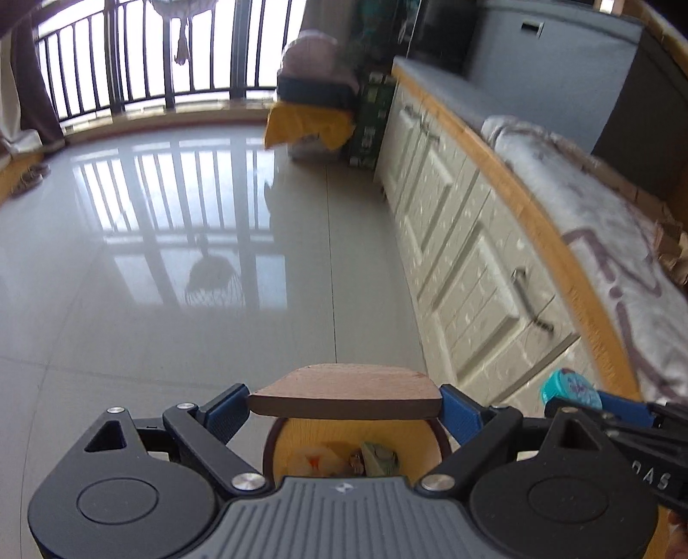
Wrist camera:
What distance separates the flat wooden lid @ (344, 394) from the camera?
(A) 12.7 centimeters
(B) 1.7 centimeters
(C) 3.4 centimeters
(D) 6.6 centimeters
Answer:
A
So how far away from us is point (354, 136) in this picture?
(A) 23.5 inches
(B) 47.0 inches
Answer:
B
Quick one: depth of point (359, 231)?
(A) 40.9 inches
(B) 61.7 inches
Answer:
A
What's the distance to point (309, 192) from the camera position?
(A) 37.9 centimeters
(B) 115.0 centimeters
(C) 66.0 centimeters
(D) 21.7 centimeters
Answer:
B
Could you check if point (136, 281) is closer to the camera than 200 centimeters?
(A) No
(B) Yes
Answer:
B
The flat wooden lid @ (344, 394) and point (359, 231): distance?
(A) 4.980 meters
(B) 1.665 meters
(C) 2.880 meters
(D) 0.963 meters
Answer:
D
